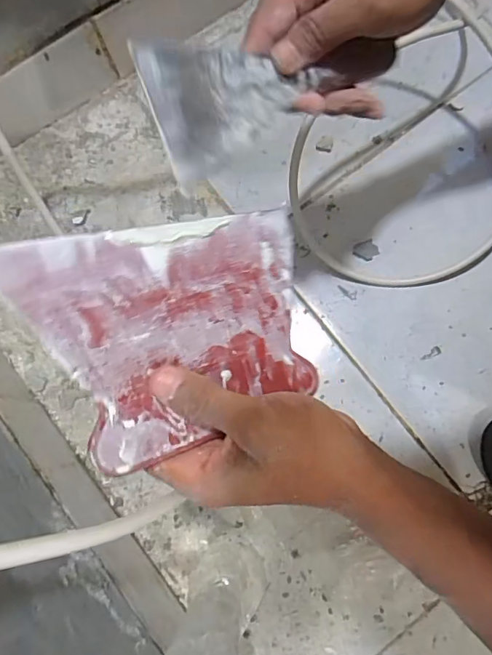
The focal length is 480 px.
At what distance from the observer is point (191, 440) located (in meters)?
0.26

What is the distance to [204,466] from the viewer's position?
9.86 inches

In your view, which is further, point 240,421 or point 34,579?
point 34,579

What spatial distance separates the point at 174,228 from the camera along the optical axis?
11.24 inches

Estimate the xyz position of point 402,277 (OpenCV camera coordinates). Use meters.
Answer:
(0.173, -0.054, 0.513)

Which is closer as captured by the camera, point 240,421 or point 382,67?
point 240,421

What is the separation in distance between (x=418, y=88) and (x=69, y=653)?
635 millimetres

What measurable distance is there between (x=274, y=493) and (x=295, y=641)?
303 mm

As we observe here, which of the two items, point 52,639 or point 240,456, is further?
point 52,639

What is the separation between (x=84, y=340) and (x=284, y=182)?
35.2 centimetres

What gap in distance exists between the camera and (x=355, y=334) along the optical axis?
50.8cm

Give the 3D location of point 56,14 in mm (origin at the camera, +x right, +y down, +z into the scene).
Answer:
(-177, -299, 491)

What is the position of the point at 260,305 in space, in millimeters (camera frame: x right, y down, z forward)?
(11, -13, 299)

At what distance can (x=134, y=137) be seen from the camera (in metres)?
0.58

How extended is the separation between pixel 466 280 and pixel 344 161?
0.19 metres

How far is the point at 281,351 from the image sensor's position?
11.68 inches

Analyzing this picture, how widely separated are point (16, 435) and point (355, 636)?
0.36 meters

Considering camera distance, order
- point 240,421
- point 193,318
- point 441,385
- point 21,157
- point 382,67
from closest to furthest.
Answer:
point 240,421, point 193,318, point 382,67, point 441,385, point 21,157

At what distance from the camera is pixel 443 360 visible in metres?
0.49

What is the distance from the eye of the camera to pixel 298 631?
46.0 centimetres

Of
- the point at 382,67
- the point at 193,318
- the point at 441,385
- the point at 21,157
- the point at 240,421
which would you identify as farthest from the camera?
the point at 21,157

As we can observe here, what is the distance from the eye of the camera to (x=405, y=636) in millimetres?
447
